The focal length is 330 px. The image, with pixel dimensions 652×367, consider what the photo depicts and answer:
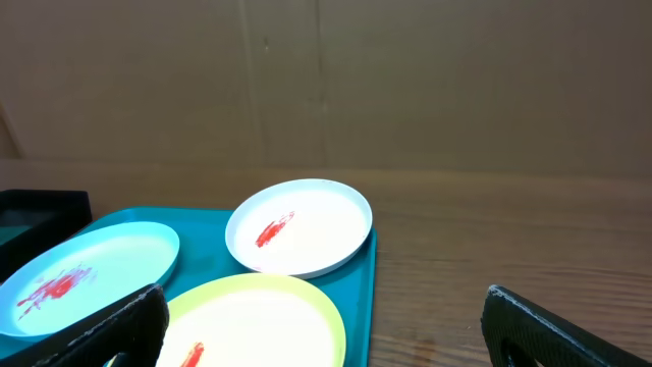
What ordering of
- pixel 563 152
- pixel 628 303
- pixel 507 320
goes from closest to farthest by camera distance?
pixel 507 320, pixel 628 303, pixel 563 152

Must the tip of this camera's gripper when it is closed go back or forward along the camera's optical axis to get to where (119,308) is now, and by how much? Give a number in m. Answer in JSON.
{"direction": "back", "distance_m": 0.020}

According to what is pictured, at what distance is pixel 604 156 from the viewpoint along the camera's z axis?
0.54m

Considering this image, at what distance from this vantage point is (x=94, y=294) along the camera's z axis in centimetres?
36.4

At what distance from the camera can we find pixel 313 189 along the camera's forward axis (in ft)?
1.61

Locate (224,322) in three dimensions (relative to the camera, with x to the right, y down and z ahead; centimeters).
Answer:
(-9.2, 13.1, 30.7)

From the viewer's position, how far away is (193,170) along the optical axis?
695 millimetres

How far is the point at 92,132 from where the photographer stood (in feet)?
2.56

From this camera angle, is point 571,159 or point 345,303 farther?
point 571,159

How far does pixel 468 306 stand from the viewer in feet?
1.04

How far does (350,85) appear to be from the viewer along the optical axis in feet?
1.94

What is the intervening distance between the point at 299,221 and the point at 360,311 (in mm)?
163

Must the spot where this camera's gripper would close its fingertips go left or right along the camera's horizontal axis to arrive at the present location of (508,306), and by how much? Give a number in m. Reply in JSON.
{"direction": "right", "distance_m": 0.047}

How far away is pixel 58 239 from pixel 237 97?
14.80 inches

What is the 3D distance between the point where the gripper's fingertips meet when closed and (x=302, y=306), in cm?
23.1

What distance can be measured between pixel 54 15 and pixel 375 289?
0.83 metres

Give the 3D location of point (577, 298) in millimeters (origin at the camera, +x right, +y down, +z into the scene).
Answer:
(245, 112, 315)

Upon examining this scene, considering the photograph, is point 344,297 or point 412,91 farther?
point 412,91

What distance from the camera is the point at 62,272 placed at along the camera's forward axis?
400 mm

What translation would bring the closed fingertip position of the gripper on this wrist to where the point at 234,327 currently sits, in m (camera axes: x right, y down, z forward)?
(-0.081, 0.099, 0.207)

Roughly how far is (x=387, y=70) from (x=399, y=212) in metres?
0.25

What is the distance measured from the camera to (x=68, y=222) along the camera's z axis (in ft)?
1.60

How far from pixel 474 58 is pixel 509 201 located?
233 millimetres

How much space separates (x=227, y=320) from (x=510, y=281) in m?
0.29

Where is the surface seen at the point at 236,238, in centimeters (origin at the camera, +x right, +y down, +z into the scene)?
(-10.8, 7.0, 41.6)

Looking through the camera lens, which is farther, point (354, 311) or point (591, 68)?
point (591, 68)

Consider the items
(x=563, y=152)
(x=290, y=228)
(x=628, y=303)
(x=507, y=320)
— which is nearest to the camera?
(x=507, y=320)
